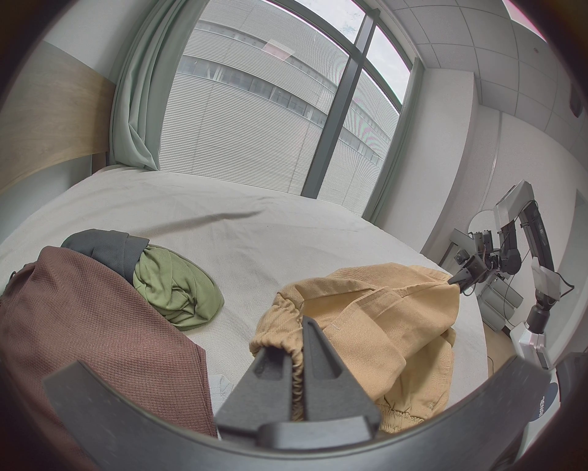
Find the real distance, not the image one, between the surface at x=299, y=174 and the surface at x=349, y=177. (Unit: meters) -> 0.621 meters
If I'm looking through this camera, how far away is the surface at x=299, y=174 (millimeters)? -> 1432 millimeters
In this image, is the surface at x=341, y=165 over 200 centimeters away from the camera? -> no
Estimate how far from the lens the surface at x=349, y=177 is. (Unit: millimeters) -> 1661 millimeters
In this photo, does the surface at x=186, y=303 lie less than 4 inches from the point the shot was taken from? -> no
